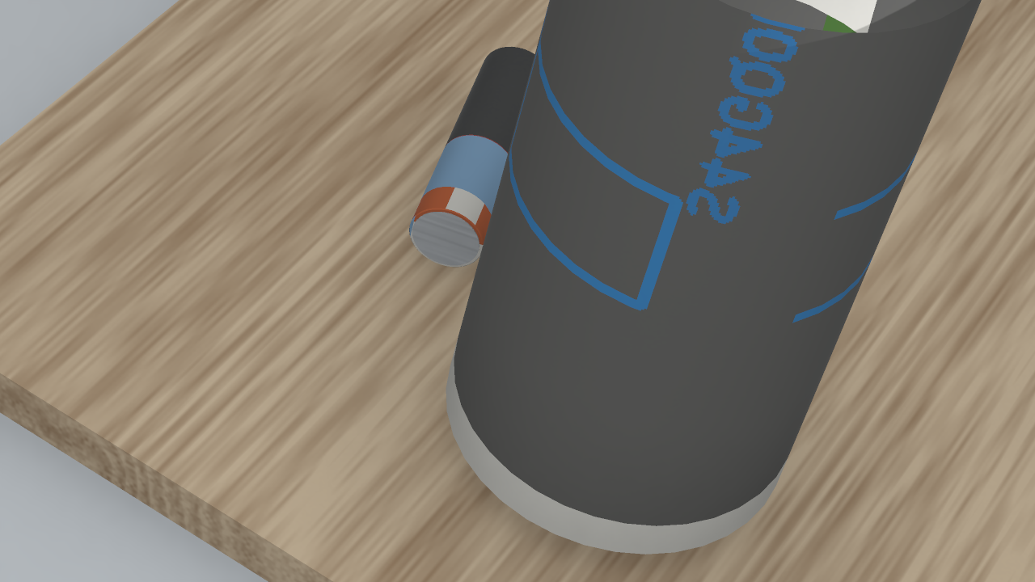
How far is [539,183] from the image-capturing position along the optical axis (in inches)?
16.41

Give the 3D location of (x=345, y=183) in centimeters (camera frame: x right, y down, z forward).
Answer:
(-3.3, -2.0, 51.2)

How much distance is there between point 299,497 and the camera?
458 millimetres

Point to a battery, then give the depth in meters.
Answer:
(472,163), 0.501 meters

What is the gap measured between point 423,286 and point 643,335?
88 mm

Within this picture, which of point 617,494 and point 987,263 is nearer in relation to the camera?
point 617,494

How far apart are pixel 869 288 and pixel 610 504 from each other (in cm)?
9.7

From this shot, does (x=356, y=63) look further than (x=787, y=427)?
Yes

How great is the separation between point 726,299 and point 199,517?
104 millimetres

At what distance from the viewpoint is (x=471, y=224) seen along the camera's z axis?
19.40 inches

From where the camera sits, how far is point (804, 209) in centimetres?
39.9

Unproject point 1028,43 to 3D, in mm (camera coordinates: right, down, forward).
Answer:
(110, -53, 583)

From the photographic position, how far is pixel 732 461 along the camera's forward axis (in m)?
0.444

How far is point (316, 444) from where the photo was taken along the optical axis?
467 mm

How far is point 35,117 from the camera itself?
19.98 inches

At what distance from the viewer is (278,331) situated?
1.584 ft

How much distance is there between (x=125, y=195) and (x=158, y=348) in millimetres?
38

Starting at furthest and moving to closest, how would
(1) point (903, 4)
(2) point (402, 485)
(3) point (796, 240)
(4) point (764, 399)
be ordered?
(2) point (402, 485) > (4) point (764, 399) > (3) point (796, 240) > (1) point (903, 4)
